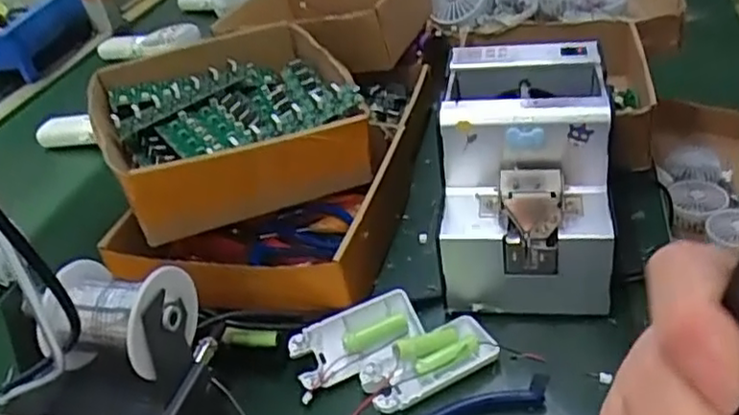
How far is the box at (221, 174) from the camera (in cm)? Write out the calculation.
Edges: (103, 158), (353, 82)
True span ≈ 23.5 cm
Span in pixels = √((353 − 103)² + (158 − 82)²) = 261 px
Focal length ≈ 680 px
Depth = focal length × true span ÷ span in pixels = 680 × 23.5 ÷ 261 = 61.2 cm
